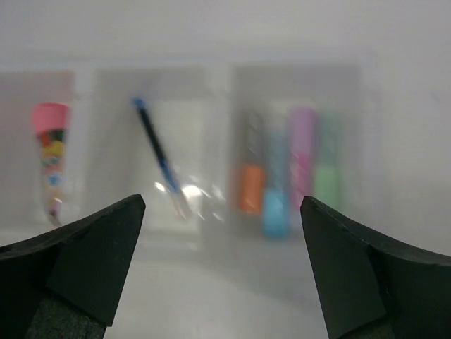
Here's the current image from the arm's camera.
Input: Is the separation between the orange highlighter and the tool tip below 2 in? Reply YES or NO.
Output: NO
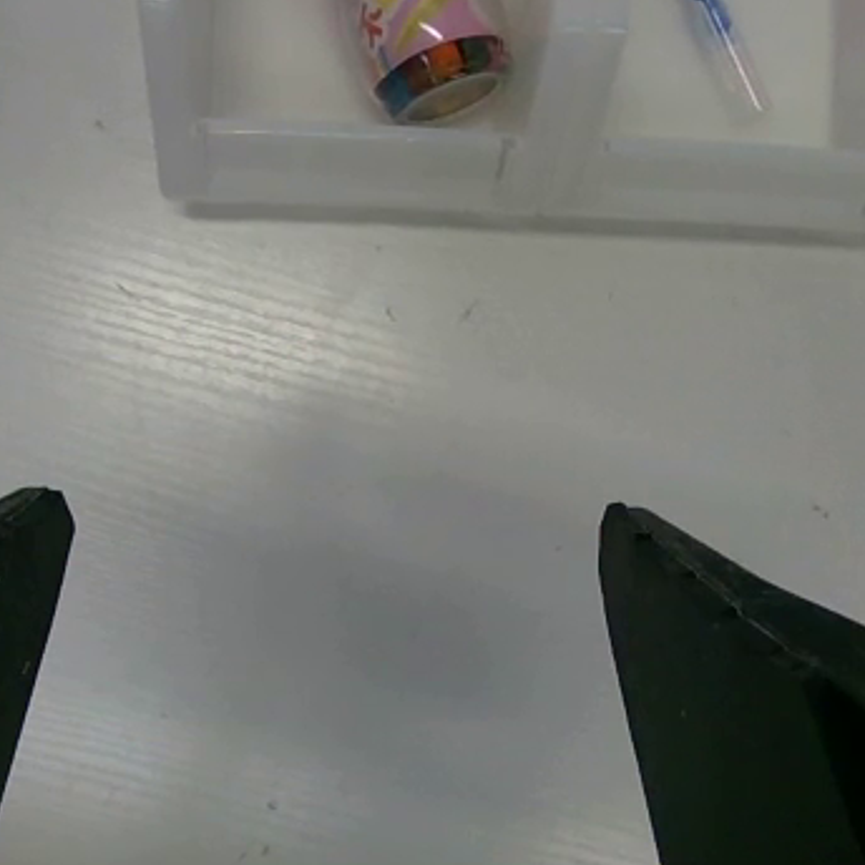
Input: Is the separation between the pink-capped jar at (426, 23) and the tool tip below 5 in? Reply YES or NO.
Output: NO
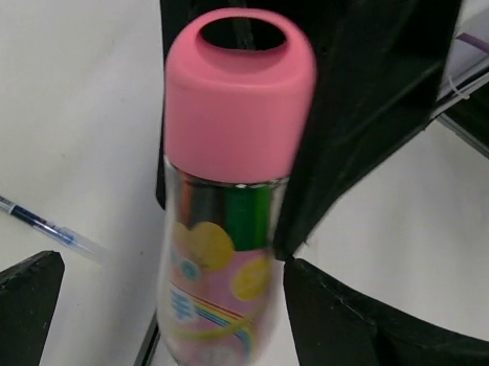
Input: Is the separation between the pink-capped jar and the tool tip below 1 in? Reply YES or NO.
Output: NO
